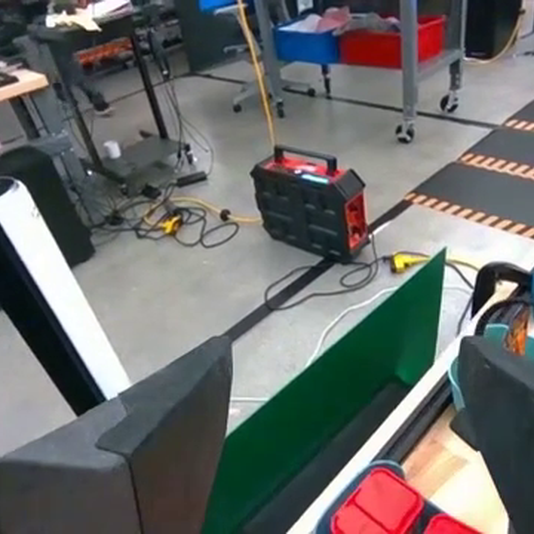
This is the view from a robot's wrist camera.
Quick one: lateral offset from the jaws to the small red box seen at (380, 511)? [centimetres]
Right: 4.7 cm

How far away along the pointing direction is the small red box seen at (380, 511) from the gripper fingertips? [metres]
0.180 m

